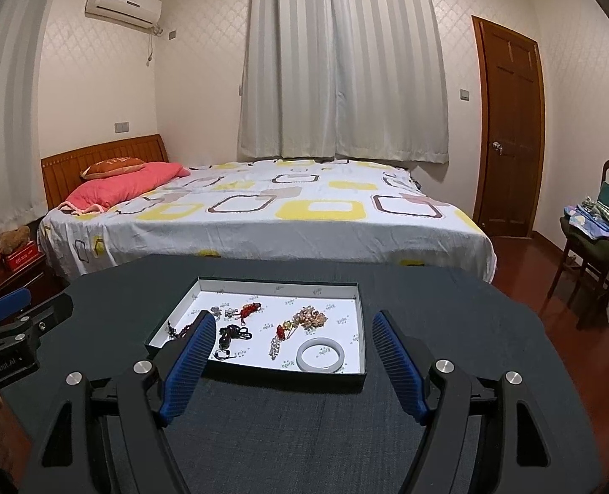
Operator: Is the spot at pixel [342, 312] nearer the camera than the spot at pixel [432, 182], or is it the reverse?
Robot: The spot at pixel [342, 312], it seems.
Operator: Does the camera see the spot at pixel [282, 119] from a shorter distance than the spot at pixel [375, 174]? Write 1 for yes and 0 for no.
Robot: 0
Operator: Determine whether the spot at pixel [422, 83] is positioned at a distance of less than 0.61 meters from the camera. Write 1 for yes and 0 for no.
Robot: 0
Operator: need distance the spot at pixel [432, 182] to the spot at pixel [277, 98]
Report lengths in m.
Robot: ~1.40 meters
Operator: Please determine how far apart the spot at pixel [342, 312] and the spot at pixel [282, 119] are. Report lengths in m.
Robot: That's roughly 1.74 meters.
